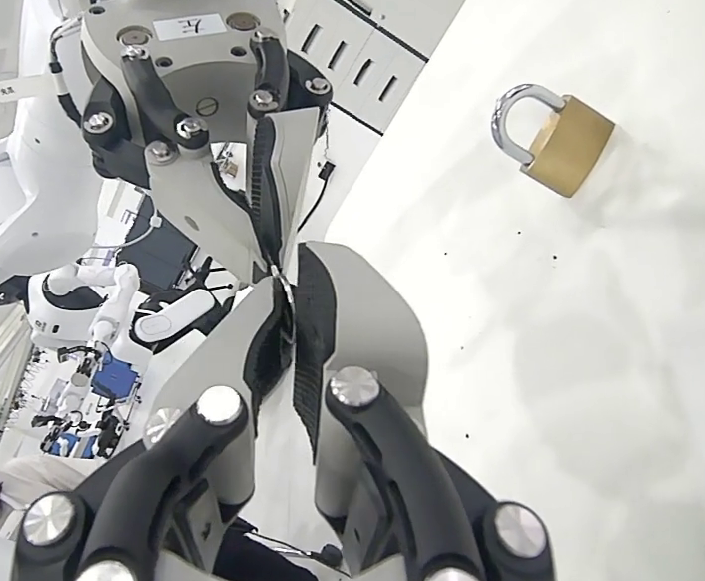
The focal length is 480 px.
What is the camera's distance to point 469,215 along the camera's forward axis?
0.361 metres

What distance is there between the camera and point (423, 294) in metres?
0.372

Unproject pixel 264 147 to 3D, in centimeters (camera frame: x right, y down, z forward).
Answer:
(-2.6, -4.5, 14.5)

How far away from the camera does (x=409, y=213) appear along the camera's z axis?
0.448m

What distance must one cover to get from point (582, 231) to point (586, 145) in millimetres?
47

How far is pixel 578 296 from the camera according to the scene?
25.0cm

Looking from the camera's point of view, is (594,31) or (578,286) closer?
(578,286)

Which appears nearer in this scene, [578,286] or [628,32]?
[578,286]

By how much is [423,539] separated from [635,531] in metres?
0.156

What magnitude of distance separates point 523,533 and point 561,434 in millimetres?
168

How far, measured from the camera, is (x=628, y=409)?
0.675 feet

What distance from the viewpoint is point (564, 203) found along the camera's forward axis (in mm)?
283

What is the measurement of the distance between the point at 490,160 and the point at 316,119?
9.66 inches

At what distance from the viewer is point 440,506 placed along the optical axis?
7.1 centimetres

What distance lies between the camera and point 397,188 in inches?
19.47

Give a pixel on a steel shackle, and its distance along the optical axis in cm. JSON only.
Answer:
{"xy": [502, 116], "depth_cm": 26.1}

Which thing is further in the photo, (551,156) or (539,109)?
(539,109)

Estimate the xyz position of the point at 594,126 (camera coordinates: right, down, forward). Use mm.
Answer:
(127, -87, 269)
